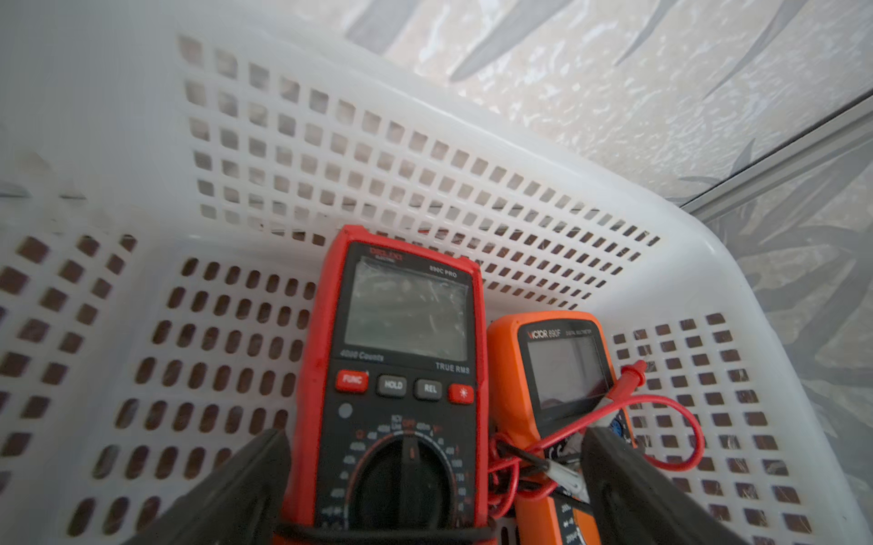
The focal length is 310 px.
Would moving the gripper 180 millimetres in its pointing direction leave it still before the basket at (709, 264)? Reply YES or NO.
NO
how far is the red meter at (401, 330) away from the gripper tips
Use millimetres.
48 millimetres
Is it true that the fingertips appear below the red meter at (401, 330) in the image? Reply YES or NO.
YES
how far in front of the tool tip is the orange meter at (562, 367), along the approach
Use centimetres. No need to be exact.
7 centimetres
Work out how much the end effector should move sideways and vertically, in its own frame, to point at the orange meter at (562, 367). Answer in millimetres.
right by 71 millimetres, down by 34 millimetres
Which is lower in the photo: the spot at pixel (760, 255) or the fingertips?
the fingertips
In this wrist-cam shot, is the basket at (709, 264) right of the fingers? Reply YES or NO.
YES
